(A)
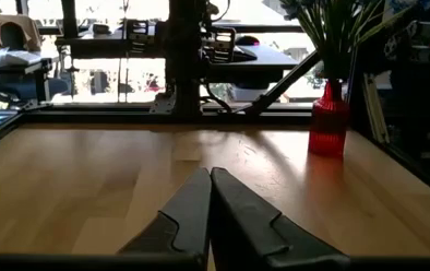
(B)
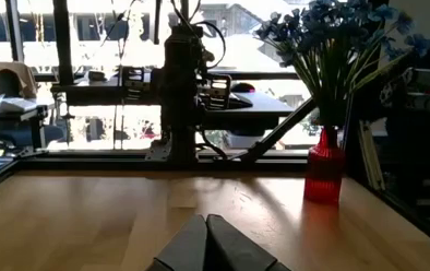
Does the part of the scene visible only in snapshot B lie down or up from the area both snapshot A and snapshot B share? up
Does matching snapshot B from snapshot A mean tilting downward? no
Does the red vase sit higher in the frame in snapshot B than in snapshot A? no
